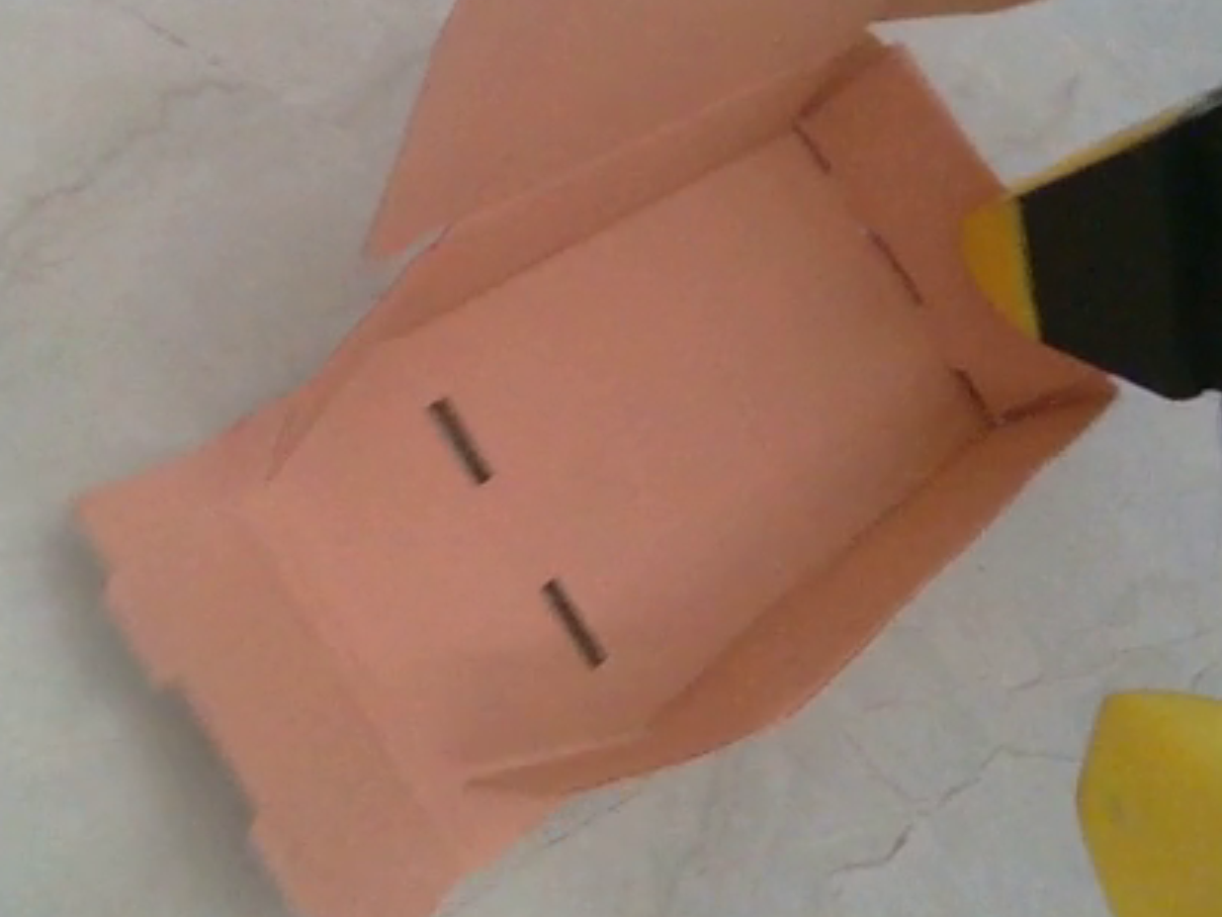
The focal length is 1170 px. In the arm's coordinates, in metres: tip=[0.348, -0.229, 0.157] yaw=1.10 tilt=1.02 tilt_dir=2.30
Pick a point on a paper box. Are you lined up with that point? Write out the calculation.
Paper box: at (674, 405)
Going straight down, the gripper lands at: (119, 835)
Gap right in the picture ≈ 0.117 m
Gap up in the picture ≈ 0.098 m
Picture right, in the arm's axes = (cos(yaw), sin(yaw)) = (cos(1.10), sin(1.10)) = (0.454, 0.891)
Picture up, in the arm's axes = (-sin(yaw), cos(yaw)) = (-0.891, 0.454)
Move = gap right · picture right + gap up · picture up = 0.117 · (0.454, 0.891) + 0.098 · (-0.891, 0.454) = (-0.034, 0.149) m
Target = tip + move = (0.348, -0.229) + (-0.034, 0.149) = (0.314, -0.080) m
Distance to move = √((-0.034)² + 0.149²) = 0.153 m
Lined up (within 0.02 m)? 0.153 ≥ 0.02, so no
